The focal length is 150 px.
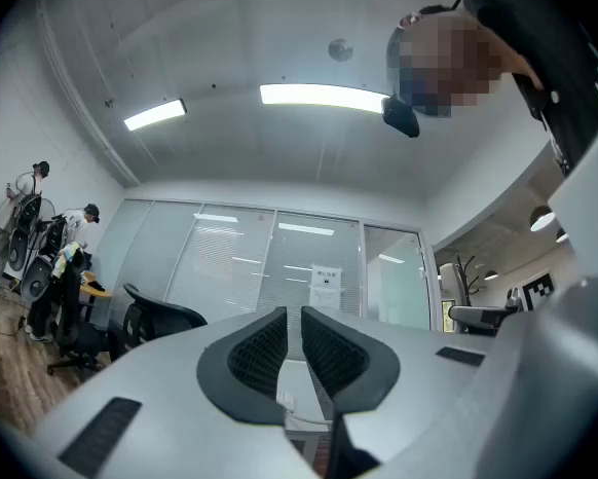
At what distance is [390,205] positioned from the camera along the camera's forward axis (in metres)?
2.038

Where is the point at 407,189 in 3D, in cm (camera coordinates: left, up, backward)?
(-178.1, 80.0, -217.9)

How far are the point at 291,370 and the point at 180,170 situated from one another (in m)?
3.421

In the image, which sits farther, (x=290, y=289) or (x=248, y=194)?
(x=248, y=194)

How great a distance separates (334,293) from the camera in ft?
5.020

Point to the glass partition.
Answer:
(227, 261)

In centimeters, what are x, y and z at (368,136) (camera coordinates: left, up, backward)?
(-104.3, 152.8, -193.1)

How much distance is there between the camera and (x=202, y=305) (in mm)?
1428

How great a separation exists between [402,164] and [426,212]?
91.0 centimetres

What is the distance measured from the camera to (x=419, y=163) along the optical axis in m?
2.093

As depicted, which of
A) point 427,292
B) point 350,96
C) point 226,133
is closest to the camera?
point 350,96

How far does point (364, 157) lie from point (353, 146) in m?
0.279

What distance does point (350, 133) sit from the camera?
1.944m

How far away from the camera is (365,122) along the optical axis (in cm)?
177.0

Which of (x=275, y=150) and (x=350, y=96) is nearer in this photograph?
(x=350, y=96)

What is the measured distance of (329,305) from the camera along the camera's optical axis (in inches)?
58.24

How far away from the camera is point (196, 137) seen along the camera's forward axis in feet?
7.112

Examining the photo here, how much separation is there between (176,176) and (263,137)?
5.738 ft
